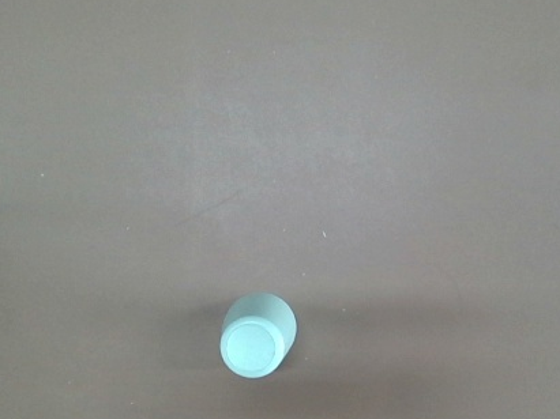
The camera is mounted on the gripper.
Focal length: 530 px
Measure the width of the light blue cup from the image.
~6.3 centimetres.
